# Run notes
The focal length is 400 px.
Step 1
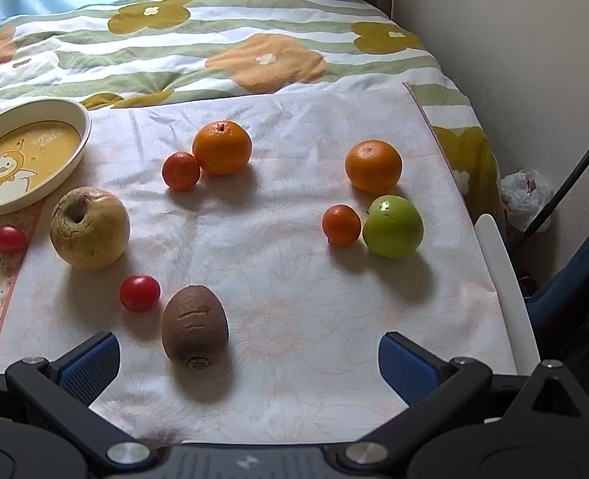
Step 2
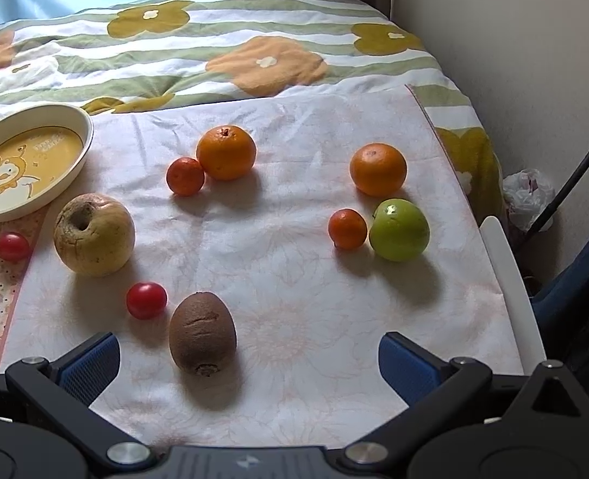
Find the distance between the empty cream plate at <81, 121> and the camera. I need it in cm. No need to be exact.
43
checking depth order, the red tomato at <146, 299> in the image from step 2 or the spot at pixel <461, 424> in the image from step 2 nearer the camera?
spot at pixel <461, 424> in the image from step 2
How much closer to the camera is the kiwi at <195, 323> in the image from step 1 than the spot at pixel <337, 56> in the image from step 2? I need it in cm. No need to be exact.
70
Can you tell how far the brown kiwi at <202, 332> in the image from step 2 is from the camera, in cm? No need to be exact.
28
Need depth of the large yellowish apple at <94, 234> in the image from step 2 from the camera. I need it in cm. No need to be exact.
29
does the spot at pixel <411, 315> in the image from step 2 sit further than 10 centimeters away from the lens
Yes.
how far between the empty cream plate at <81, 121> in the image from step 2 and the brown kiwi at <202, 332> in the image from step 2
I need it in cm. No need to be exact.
32
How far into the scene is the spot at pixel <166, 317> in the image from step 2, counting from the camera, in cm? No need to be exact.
32
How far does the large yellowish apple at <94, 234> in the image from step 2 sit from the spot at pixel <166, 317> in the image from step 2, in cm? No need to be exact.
9
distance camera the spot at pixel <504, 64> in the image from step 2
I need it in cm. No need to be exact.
89
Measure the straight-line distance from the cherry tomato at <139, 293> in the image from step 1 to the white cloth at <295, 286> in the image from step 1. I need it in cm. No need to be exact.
13
